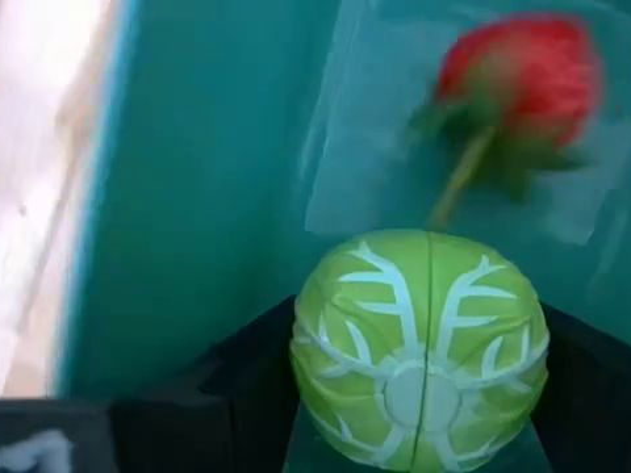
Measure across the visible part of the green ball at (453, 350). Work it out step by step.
True size ≈ 4.7 cm
Opposite edges: (289, 350), (547, 350)
Size in the image = 547 - 289 = 258 px
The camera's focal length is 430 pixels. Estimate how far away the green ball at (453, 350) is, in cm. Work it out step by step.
Depth = focal length · true size / size in the image = 430 · 4.7 / 258 = 7.8 cm
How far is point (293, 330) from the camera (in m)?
0.084
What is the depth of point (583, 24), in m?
0.109
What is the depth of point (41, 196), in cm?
15.4
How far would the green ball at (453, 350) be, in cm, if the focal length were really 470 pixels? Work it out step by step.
Depth = focal length · true size / size in the image = 470 · 4.7 / 258 = 8.6 cm
